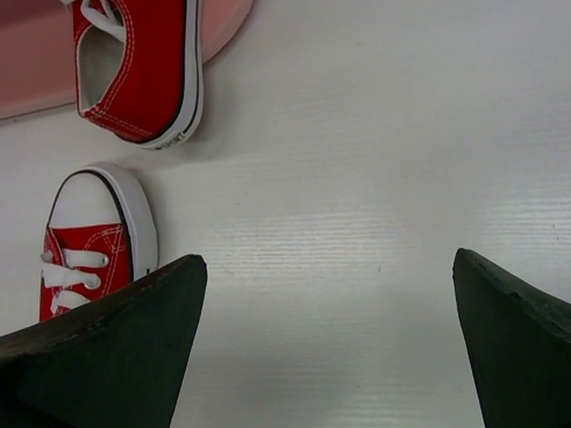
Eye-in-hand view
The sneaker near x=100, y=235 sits ten inches from the gripper's fingertips.
